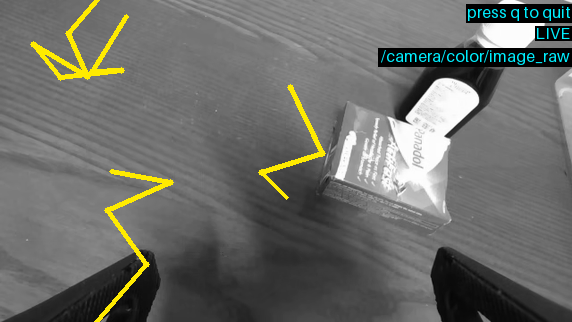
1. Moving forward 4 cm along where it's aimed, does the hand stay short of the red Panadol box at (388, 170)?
yes
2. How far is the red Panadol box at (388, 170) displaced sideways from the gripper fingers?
6.9 cm to the right
